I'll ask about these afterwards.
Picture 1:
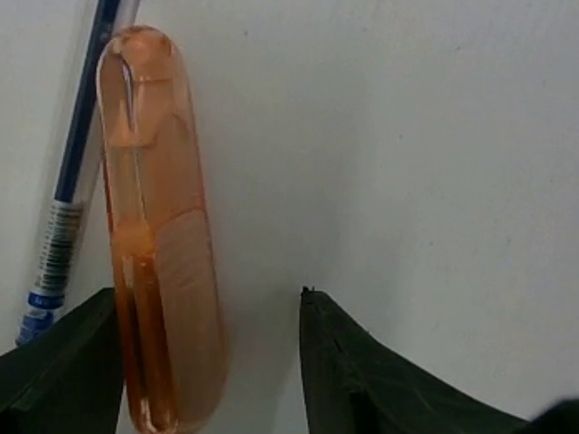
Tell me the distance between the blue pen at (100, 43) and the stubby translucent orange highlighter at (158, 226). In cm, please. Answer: ~3.9 centimetres
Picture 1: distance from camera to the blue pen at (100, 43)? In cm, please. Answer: ~13.0 centimetres
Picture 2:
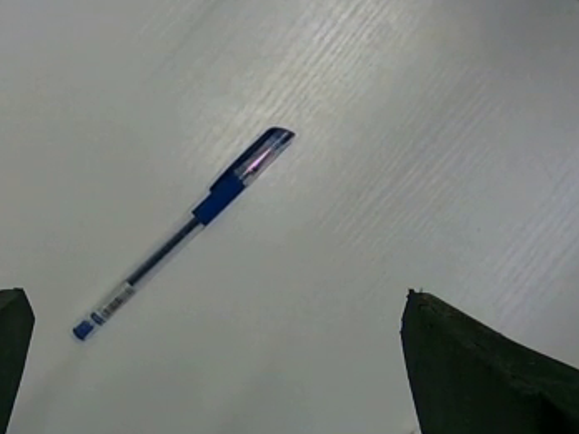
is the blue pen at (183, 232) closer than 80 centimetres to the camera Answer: Yes
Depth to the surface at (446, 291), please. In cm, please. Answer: ~34.6 centimetres
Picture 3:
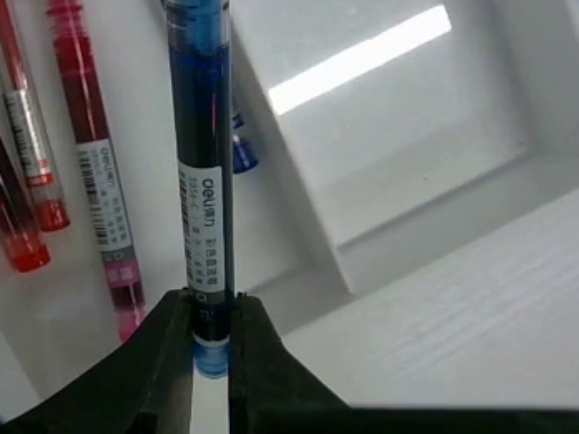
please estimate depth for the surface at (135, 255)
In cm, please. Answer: ~18.0 centimetres
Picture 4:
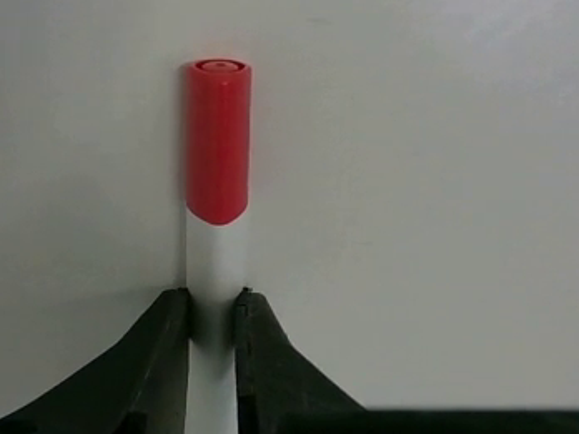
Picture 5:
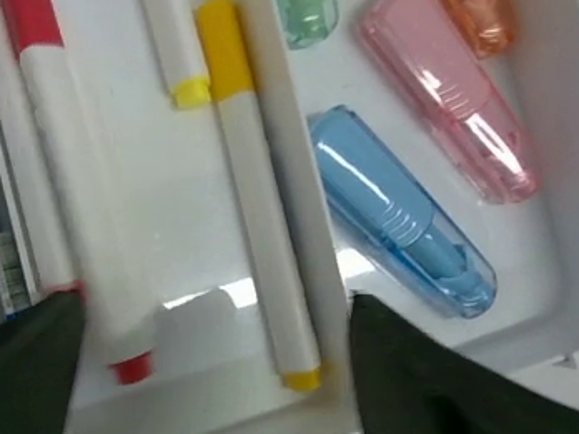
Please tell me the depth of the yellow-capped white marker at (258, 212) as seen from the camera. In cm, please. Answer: ~19.9 centimetres
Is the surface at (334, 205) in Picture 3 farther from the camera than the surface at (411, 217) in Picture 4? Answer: Yes
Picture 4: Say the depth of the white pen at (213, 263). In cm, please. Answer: ~13.8 centimetres
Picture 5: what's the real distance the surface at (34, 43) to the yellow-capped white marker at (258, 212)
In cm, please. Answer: ~7.9 centimetres
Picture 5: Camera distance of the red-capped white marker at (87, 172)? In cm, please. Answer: ~17.8 centimetres
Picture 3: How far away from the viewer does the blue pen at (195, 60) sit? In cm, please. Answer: ~10.0 centimetres
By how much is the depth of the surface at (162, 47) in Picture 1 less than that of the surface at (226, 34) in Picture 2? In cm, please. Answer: 21.2 centimetres
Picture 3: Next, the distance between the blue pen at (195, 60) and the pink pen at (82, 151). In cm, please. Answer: ~8.2 centimetres
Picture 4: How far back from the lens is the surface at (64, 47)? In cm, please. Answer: ~11.7 centimetres
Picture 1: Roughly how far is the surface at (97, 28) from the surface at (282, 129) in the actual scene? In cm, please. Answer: ~4.4 centimetres
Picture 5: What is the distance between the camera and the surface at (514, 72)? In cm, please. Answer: ~23.9 centimetres
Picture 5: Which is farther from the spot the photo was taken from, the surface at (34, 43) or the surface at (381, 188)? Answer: The surface at (381, 188)
